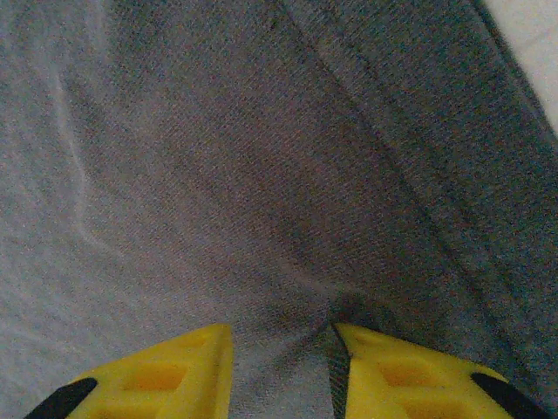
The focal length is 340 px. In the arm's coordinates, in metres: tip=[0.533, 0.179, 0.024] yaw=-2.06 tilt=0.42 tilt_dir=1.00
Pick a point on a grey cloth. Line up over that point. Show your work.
Grey cloth: at (262, 168)
Where the gripper would land: (285, 331)
Offset right in the picture ≈ -0.005 m
Offset up in the picture ≈ 0.047 m
Picture right, in the arm's axes = (cos(yaw), sin(yaw)) = (cos(-2.06), sin(-2.06)) = (-0.470, -0.883)
Picture up, in the arm's axes = (-sin(yaw), cos(yaw)) = (0.883, -0.470)
Move = offset right × picture right + offset up × picture up = -0.005 × (-0.470, -0.883) + 0.047 × (0.883, -0.470) = (0.044, -0.018) m
New position = tip + move = (0.533, 0.179) + (0.044, -0.018) = (0.577, 0.161) m
Length of the move = √(0.044² + (-0.018)²) = 0.048 m
Lined up already (within 0.02 m)? 0.048 ≥ 0.02, so no
